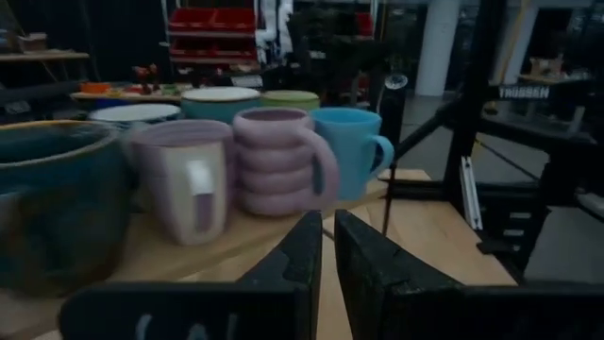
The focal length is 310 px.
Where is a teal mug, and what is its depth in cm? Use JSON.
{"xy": [66, 179], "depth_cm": 18.1}
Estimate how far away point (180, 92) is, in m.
2.766
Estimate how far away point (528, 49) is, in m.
4.497
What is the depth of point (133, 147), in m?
0.243
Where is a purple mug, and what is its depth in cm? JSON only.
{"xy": [183, 149], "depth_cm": 23.3}
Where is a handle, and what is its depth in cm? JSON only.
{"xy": [311, 138], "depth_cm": 28.4}
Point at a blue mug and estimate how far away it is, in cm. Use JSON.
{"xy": [346, 127], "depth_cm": 32.7}
